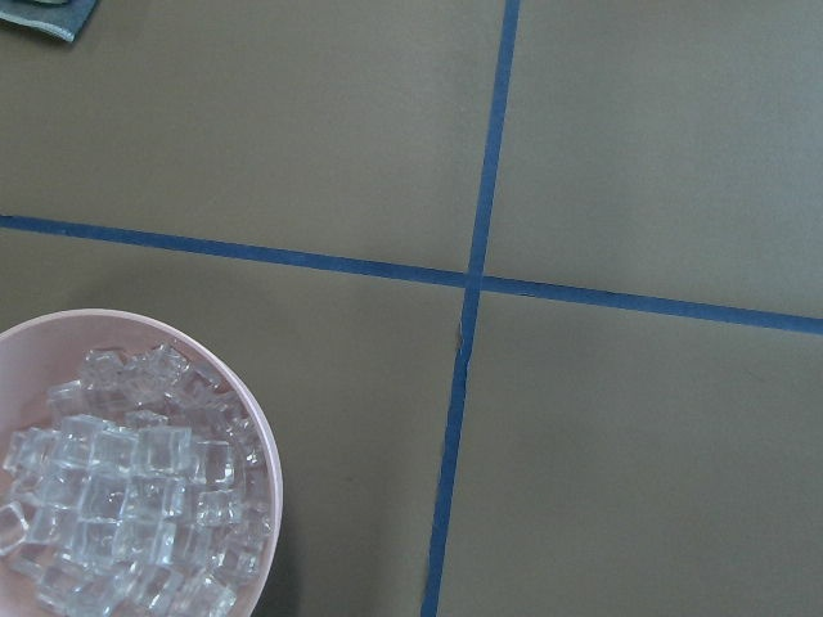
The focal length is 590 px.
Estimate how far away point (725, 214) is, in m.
0.395
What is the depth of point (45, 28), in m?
0.430
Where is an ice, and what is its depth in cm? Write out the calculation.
Location: (161, 453)
Edge pixels: (136, 450), (188, 450)
Apparent span = 188 - 136 = 52 px
True span ≈ 2.8 cm
Depth = focal length · true span / apparent span = 590 · 2.8 / 52 = 31.8 cm
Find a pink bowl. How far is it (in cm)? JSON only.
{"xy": [41, 350], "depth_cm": 33.4}
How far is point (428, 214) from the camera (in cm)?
40.7
